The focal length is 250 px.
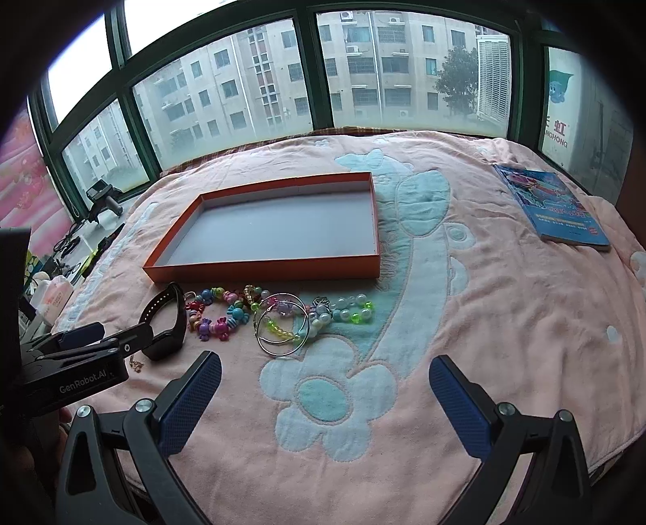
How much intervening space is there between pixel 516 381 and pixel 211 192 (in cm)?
48.9

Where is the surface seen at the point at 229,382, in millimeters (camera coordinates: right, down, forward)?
(-77, 84, 180)

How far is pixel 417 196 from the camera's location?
0.331m

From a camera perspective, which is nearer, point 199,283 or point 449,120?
point 199,283

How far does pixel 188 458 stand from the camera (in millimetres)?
131

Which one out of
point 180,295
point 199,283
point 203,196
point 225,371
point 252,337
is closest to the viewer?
point 225,371

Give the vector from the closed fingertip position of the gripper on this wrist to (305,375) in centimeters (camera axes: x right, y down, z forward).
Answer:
(-1.5, 3.7, 5.0)

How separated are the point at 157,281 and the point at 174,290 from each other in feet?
0.199

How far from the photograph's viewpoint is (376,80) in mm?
488

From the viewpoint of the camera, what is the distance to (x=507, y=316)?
0.177 m

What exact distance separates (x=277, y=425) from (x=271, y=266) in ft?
0.470

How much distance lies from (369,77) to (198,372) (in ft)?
2.328

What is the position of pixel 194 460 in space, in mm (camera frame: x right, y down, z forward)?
(-97, 136, 130)

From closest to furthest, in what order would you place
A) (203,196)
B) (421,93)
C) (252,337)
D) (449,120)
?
(252,337) → (203,196) → (421,93) → (449,120)

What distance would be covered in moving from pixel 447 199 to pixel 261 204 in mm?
286

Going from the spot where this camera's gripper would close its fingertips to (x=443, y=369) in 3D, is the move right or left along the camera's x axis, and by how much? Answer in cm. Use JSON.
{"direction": "right", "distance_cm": 4.9}

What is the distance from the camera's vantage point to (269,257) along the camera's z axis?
0.923ft

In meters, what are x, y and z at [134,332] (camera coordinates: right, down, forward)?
(-0.146, 0.041, 0.147)

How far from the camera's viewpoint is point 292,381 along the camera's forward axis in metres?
0.177

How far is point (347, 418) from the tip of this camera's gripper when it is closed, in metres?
0.065

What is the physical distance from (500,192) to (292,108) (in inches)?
22.01

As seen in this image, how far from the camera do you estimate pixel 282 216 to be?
1.110ft

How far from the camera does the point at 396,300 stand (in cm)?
21.6

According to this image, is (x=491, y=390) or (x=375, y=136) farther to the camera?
(x=375, y=136)

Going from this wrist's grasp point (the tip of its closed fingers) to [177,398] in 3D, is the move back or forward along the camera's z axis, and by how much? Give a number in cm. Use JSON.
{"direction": "back", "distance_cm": 6.2}

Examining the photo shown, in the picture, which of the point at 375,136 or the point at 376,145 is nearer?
the point at 376,145

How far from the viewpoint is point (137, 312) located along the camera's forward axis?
0.252 meters
